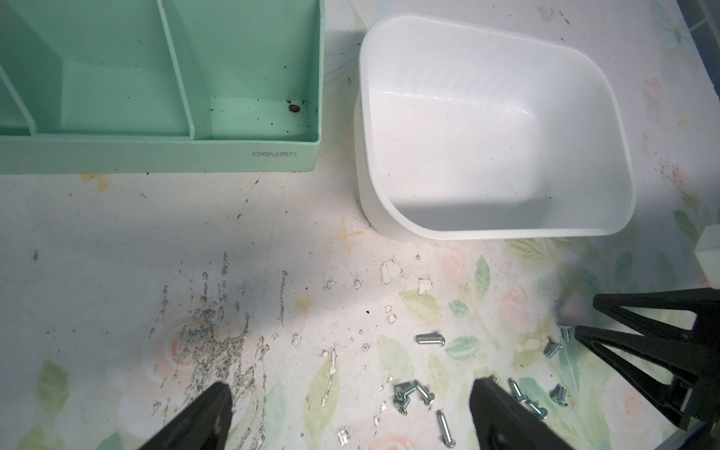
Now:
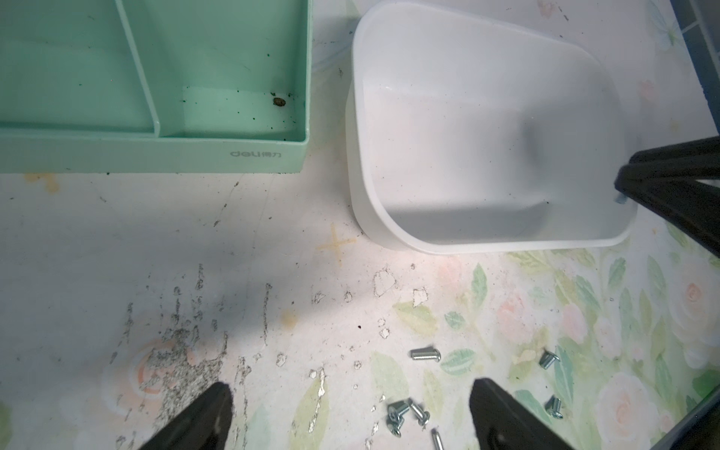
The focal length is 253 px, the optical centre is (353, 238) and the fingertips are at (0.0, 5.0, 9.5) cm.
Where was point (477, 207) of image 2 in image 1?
[480, 202]
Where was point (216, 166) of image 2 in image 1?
[239, 165]
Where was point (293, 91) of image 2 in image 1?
[306, 98]
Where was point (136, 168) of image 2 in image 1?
[172, 168]
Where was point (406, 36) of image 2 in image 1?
[409, 46]
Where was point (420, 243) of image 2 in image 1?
[426, 231]
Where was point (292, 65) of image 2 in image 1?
[306, 76]
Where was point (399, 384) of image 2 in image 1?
[405, 367]
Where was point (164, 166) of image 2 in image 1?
[195, 166]
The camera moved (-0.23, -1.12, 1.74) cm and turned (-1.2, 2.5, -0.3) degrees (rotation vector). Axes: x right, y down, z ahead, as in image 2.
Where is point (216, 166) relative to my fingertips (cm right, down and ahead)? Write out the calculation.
In image 1: (239, 165)
Lens distortion: small
With the camera's turn undone = (239, 165) rotated by (1.2, -2.5, 0.3) degrees = (225, 157)
Parallax in x = 225 - 216 = 9 px, too small to triangulate
Estimated depth ≈ 17.3 cm
Right of the camera ≈ -9.4 cm
Down from the camera ≈ -4.7 cm
From the fingertips = (right, down, depth) - fingertips = (-9.4, -4.7, 17.3) - (0.0, 5.0, 9.5) = (-9.4, -9.7, 7.8) cm
Between the fingers? no
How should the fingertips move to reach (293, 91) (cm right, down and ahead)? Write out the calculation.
In image 1: (306, 98)
Lens distortion: small
With the camera's turn undone = (306, 98) rotated by (1.2, -2.5, 0.3) degrees = (295, 89)
Parallax in x = 295 - 293 = 2 px, too small to triangulate
Estimated depth ≈ 19.9 cm
Right of the camera ≈ -4.7 cm
Down from the camera ≈ -10.9 cm
From the fingertips = (right, down, depth) - fingertips = (-4.7, -10.9, 19.9) - (0.0, 5.0, 9.5) = (-4.7, -15.9, 10.4) cm
Between the fingers? no
